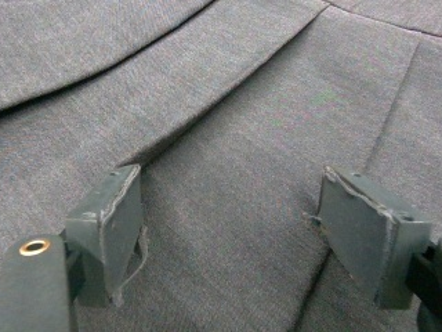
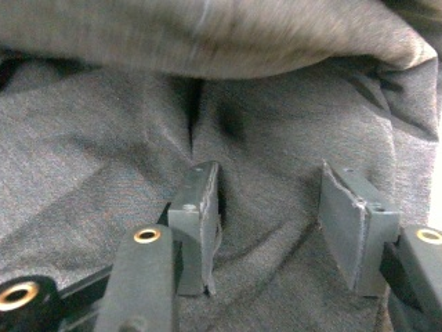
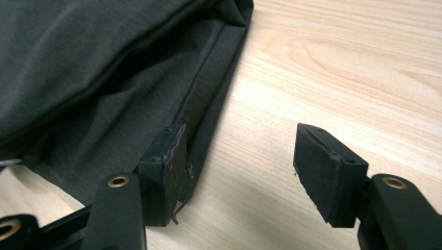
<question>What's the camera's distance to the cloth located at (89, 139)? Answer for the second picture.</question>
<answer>around 4.9 in</answer>
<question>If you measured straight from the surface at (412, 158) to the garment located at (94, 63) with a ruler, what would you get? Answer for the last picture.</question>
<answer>around 7.5 in</answer>
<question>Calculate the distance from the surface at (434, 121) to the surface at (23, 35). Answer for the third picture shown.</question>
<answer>around 10.8 in</answer>
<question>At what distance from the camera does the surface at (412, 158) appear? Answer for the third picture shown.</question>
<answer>around 5.0 in</answer>
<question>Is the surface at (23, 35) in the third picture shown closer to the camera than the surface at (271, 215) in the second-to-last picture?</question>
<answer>no</answer>
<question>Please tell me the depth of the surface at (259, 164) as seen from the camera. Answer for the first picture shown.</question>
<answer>around 4.8 in</answer>
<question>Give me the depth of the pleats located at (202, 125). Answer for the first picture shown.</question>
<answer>around 5.1 in</answer>
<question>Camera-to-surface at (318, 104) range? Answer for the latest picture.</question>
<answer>around 6.0 in</answer>
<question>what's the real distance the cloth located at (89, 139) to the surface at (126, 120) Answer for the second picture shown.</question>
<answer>around 0.6 in</answer>
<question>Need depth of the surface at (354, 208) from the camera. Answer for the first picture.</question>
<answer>around 3.0 in</answer>
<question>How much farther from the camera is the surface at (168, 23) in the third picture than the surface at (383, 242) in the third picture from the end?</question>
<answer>3.3 in</answer>
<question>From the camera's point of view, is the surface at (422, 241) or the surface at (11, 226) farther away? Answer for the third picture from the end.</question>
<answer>the surface at (11, 226)</answer>
